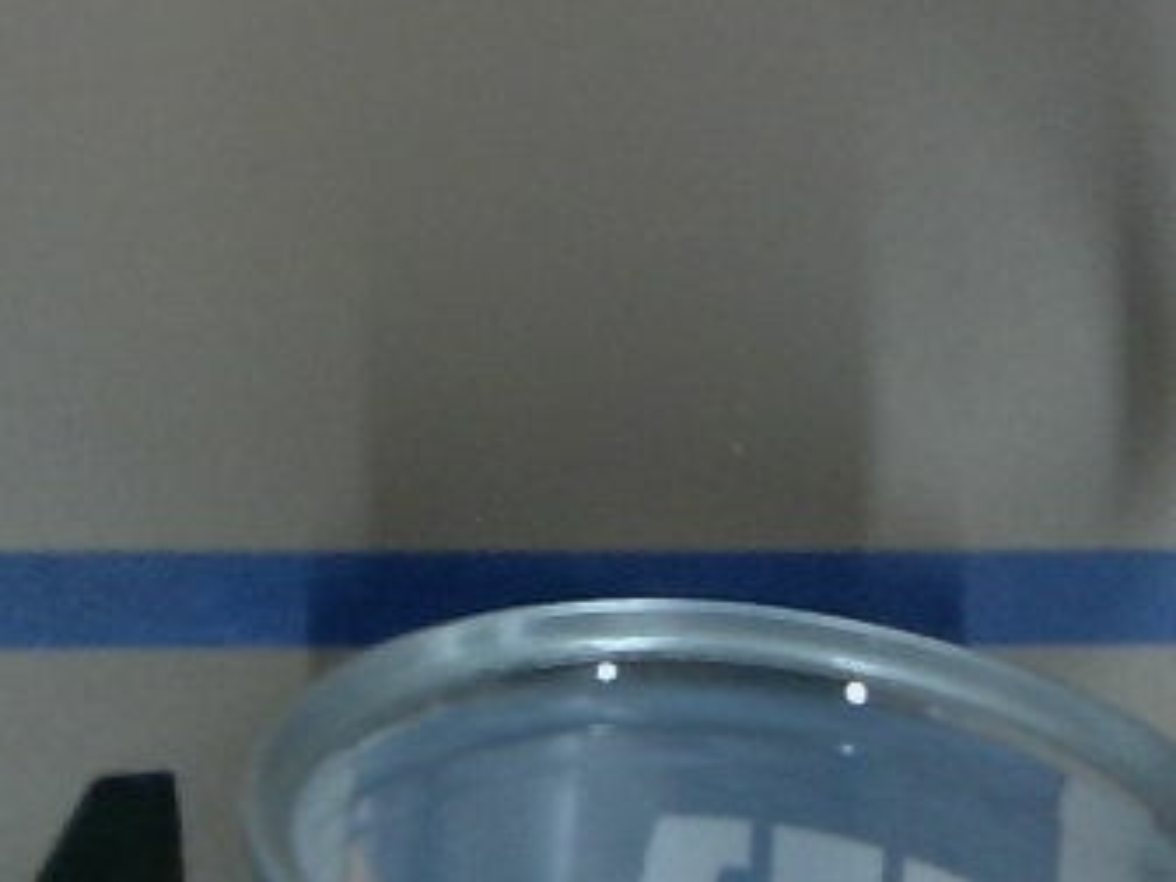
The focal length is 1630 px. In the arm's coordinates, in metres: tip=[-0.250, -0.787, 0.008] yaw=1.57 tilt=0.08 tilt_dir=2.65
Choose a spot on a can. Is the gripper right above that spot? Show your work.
Can: pixel (607, 824)
Going straight down, the gripper lands at: (660, 804)
Gap right in the picture ≈ -0.005 m
Gap up in the picture ≈ -0.001 m
Picture right, in the arm's axes = (cos(yaw), sin(yaw)) = (cos(1.57), sin(1.57)) = (0.001, 1.000)
Picture up, in the arm's axes = (-sin(yaw), cos(yaw)) = (-1.000, 0.001)
Move = gap right × picture right + gap up × picture up = -0.005 × (0.001, 1.000) + (-0.001) × (-1.000, 0.001) = (0.001, -0.005) m
Goal = tip + move = (-0.250, -0.787) + (0.001, -0.005) = (-0.249, -0.792) m
Distance to move = √(0.001² + (-0.005)²) = 0.005 m
Lined up (within 0.02 m)? 0.005 < 0.02, so yes
